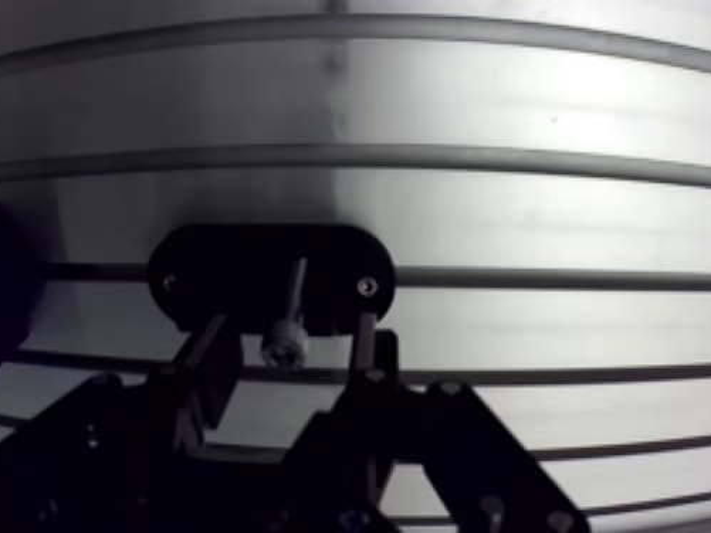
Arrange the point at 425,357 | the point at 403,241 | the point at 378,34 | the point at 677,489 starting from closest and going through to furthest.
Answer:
the point at 378,34, the point at 403,241, the point at 425,357, the point at 677,489

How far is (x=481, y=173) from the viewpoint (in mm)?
204

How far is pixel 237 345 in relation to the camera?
174mm

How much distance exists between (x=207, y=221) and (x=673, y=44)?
0.204 meters

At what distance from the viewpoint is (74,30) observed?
0.619 ft

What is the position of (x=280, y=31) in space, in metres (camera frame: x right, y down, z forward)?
(-0.029, -0.089, 0.192)

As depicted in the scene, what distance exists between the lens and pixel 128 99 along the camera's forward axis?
200 mm

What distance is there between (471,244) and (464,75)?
0.067 m

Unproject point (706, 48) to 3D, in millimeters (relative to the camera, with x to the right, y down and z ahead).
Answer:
(141, -91, 175)

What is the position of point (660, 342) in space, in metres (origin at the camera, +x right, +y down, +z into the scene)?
(0.144, 0.036, 0.227)

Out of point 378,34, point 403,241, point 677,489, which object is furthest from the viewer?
point 677,489

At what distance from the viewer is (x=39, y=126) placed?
8.10 inches

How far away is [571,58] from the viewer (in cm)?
18.4

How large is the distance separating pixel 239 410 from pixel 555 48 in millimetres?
214

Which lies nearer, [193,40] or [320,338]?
[193,40]

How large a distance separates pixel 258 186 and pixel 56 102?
0.328 feet

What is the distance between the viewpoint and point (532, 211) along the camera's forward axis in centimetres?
20.8

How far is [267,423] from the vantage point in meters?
0.256

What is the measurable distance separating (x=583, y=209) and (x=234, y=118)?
0.143 m

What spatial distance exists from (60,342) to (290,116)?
16.5cm

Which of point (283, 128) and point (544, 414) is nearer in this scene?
point (283, 128)

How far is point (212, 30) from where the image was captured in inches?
7.61

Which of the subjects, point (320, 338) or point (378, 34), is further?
point (320, 338)
